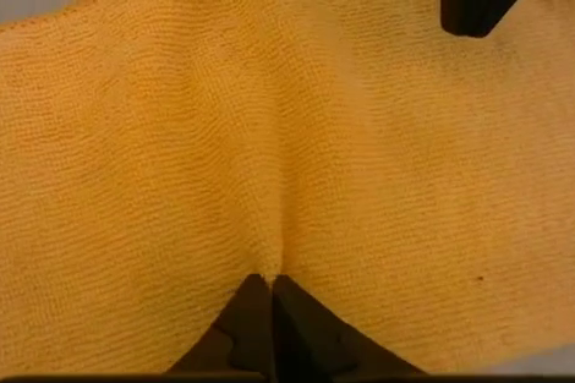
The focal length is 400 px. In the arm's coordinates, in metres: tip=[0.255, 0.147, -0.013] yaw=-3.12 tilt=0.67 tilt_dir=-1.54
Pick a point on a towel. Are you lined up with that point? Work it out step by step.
Towel: at (270, 262)
Going straight down, the gripper lands at: (276, 290)
Error right in the picture ≈ -0.002 m
Error up in the picture ≈ 0.008 m
Picture right, in the arm's axes = (cos(yaw), sin(yaw)) = (cos(-3.12), sin(-3.12)) = (-1.000, -0.022)
Picture up, in the arm's axes = (-sin(yaw), cos(yaw)) = (0.022, -1.000)
Move = error right × picture right + error up × picture up = -0.002 × (-1.000, -0.022) + 0.008 × (0.022, -1.000) = (0.002, -0.008) m
Target = tip + move = (0.255, 0.147) + (0.002, -0.008) = (0.257, 0.139) m
Distance to move = √(0.002² + (-0.008)²) = 0.008 m
Lined up (within 0.02 m)? 0.008 < 0.02, so yes
